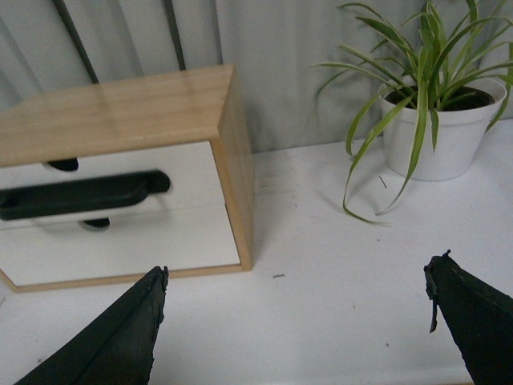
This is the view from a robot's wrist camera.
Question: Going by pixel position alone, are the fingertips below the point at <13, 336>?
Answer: no

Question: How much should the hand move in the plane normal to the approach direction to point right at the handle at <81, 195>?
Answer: left by 0.189 m, down by 0.093 m

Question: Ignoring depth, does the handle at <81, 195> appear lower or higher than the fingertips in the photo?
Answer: higher

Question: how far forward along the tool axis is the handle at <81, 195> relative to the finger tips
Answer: 0.207 m

